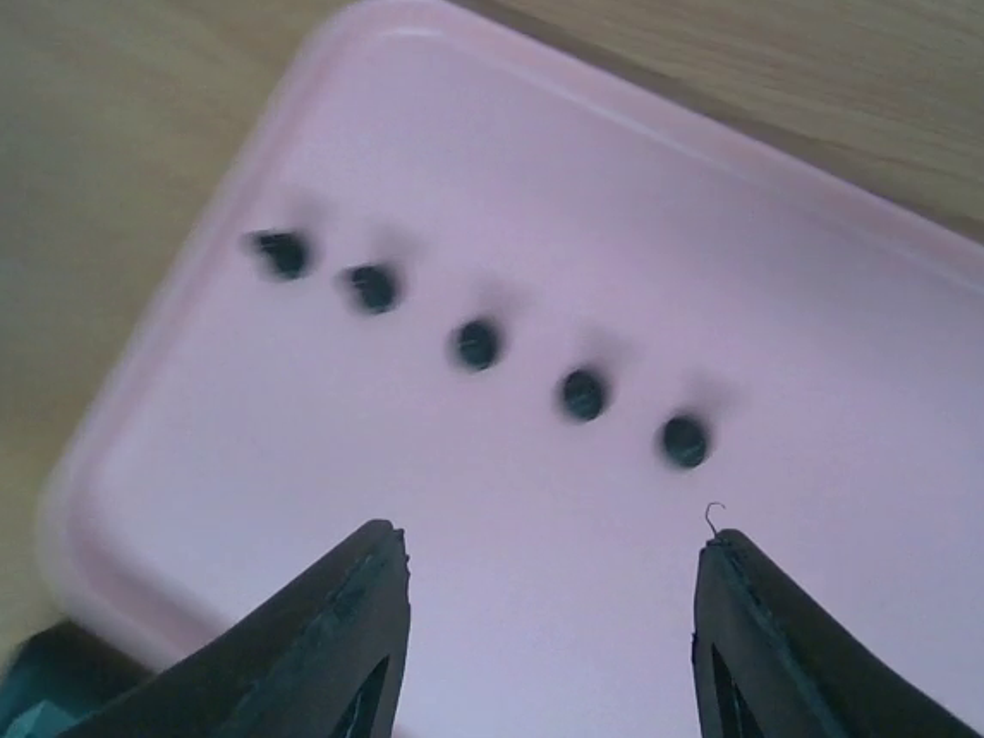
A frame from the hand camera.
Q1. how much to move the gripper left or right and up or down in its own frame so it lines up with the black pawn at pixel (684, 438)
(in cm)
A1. Right 3.7 centimeters, down 4.4 centimeters.

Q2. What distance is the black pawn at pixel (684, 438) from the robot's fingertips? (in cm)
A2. 11.0 centimeters.

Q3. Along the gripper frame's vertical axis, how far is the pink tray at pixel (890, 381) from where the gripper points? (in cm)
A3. Down 3.1 centimeters.

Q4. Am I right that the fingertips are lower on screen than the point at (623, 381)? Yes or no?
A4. Yes.

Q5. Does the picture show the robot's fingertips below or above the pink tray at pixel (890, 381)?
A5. Below.

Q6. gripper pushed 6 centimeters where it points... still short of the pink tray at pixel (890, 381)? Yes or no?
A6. Yes.

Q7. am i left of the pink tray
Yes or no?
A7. Yes.

